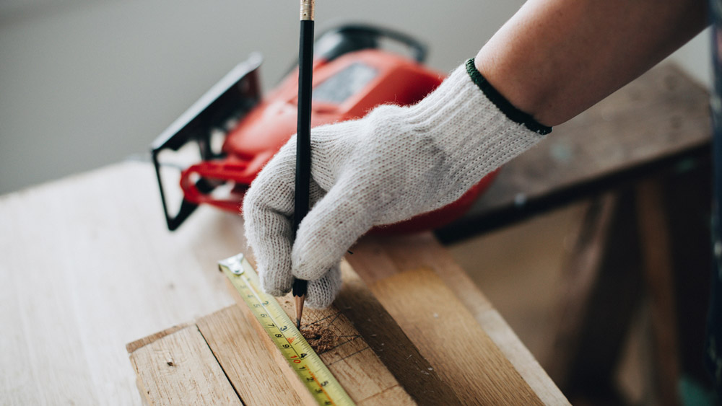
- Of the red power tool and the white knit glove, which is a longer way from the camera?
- the red power tool
